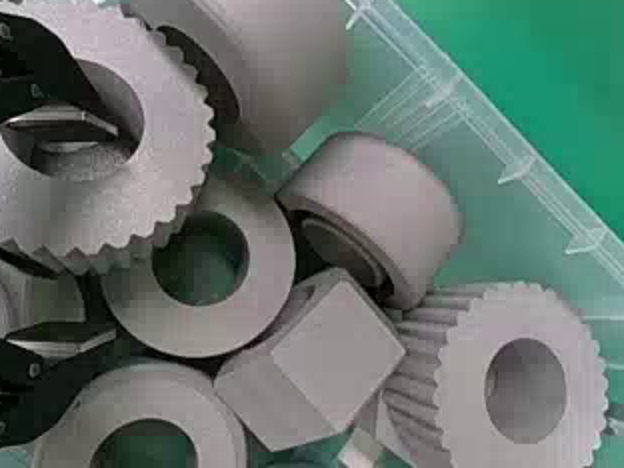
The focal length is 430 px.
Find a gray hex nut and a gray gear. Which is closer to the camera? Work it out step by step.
Gray hex nut: pixel (297, 385), depth ≈ 18.8 cm
Gray gear: pixel (81, 209), depth ≈ 15.3 cm
Comparison: 15.3 < 18.8
Closer: gray gear
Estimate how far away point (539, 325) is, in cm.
21.5
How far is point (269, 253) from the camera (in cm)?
23.2
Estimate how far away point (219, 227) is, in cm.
25.7
